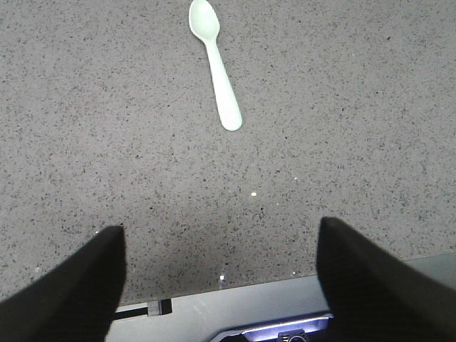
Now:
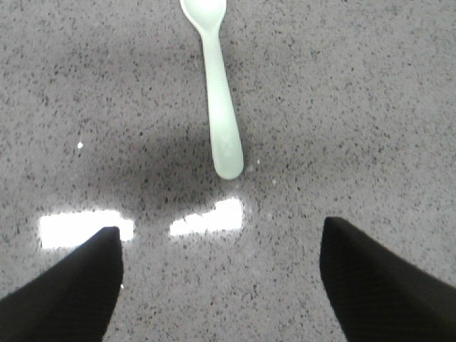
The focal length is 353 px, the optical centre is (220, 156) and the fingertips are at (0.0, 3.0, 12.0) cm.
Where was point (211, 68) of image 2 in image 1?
[214, 64]
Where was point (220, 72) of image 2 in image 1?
[220, 66]
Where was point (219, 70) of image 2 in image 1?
[219, 65]
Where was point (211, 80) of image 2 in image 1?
[214, 68]
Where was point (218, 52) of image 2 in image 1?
[217, 54]
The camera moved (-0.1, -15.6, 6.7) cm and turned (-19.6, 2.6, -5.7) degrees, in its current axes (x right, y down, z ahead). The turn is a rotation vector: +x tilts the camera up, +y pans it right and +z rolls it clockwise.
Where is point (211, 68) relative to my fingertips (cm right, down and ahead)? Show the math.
Same point in image 1: (214, 64)
Lens distortion: small
Corrected for the turn = (214, 64) rotated by (19.6, -2.6, 5.7) degrees = (213, -85)
Parallax in y = -85 − 68 = -153 px
Pixels from centre = -85 − 156 = -241 px
Depth = (focal length × move down − pixels from centre × move ahead) / parallax = (353 × (-15.6) − (-241) × 6.7) / (-153) = (-5506.8 − (-1614.7)) / (-153) = -3892.1 / (-153) = 25.4 cm
Right of the camera = (x − centre x) × depth / focal length = (211 − 220) × 25.4 / 353 = -0.6 cm
Down from the camera = (y − centre y) × depth / focal length = (68 − 156) × 25.4 / 353 = -6.3 cm
Offset = (right, down, depth) − fingertips = (-0.6, -6.3, 25.4) − (0.0, 3.0, 12.0) = (-0.6, -9.3, 13.4) cm
Would the fingertips close on that exact spot? no
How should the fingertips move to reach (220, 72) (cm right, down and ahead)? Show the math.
Same point in image 1: (220, 66)
Lens distortion: small
Corrected for the turn = (220, 66) rotated by (19.6, -2.6, 5.7) degrees = (220, -81)
Parallax in y = -81 − 72 = -153 px
Pixels from centre = -81 − 156 = -237 px
Depth = (focal length × move down − pixels from centre × move ahead) / parallax = (353 × (-15.6) − (-237) × 6.7) / (-153) = (-5506.8 − (-1587.9)) / (-153) = -3918.9 / (-153) = 25.6 cm
Right of the camera = (x − centre x) × depth / focal length = (220 − 220) × 25.6 / 353 = 0.0 cm
Down from the camera = (y − centre y) × depth / focal length = (72 − 156) × 25.6 / 353 = -6.1 cm
Offset = (right, down, depth) − fingertips = (0.0, -6.1, 25.6) − (0.0, 3.0, 12.0) = (0.0, -9.1, 13.6) cm
Would the fingertips close on that exact spot? no
